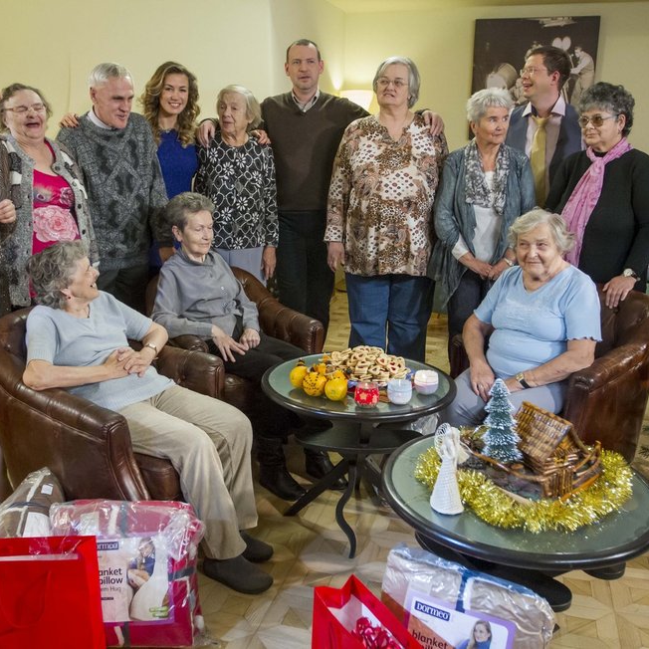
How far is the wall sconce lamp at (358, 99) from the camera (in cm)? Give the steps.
Opposite edges: (338, 92), (374, 112)
Real span ≈ 37.1 cm
Span in pixels = √((374 − 338)² + (112 − 92)²) = 41 px
Focal length ≈ 700 px
Depth = focal length × real span / span in pixels = 700 × 37.1 / 41 = 633.4 cm
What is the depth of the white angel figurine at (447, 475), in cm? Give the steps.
Opposite edges: (443, 423), (447, 515)
Real span ≈ 21.1 cm
Span in pixels = √((447 − 443)² + (515 − 423)²) = 92 px
Depth = focal length × real span / span in pixels = 700 × 21.1 / 92 = 160.5 cm
